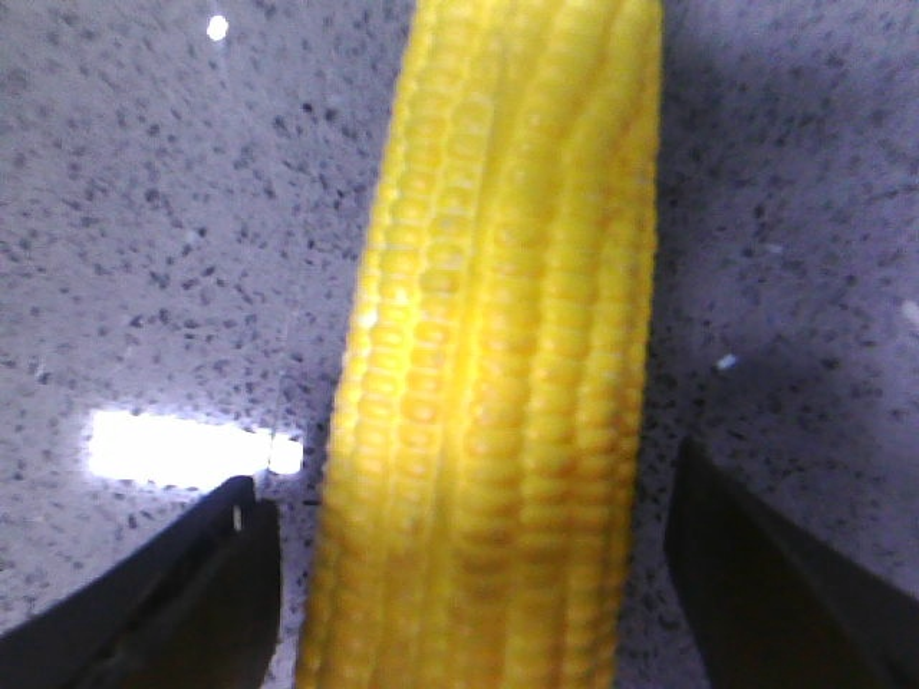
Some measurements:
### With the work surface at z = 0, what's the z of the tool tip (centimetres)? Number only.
2.9

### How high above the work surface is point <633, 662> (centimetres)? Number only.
0.0

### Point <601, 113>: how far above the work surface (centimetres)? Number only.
3.8

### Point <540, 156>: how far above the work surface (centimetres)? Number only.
4.2

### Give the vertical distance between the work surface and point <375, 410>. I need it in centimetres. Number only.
4.6

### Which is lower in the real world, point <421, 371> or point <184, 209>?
point <184, 209>

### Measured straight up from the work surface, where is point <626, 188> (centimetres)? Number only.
3.8

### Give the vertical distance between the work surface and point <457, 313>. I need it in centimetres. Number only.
4.8

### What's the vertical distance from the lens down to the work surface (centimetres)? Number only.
14.6

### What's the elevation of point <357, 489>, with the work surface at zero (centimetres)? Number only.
4.6

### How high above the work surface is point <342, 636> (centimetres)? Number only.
4.6

